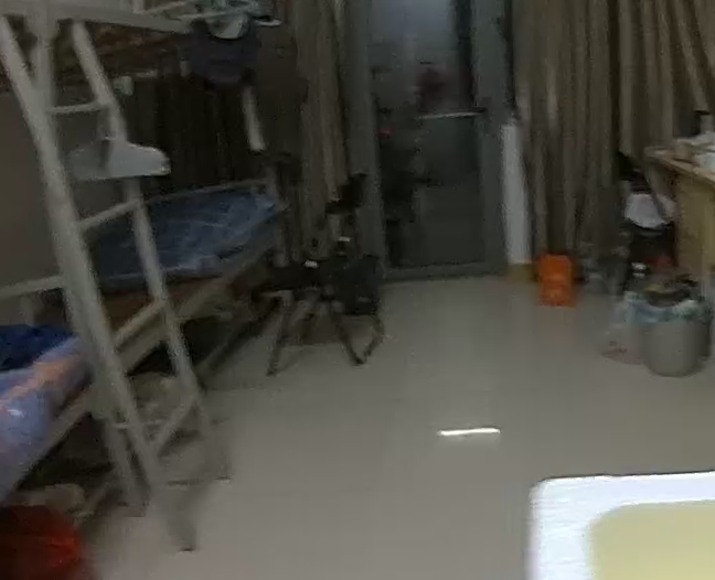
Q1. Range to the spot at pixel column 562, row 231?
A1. Roughly 3474mm.

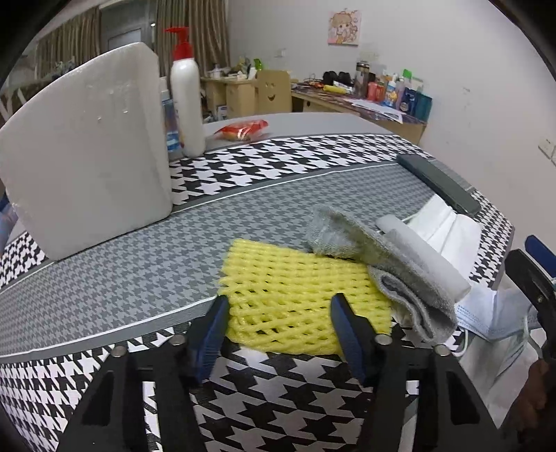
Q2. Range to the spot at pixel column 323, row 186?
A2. Roughly 228mm.

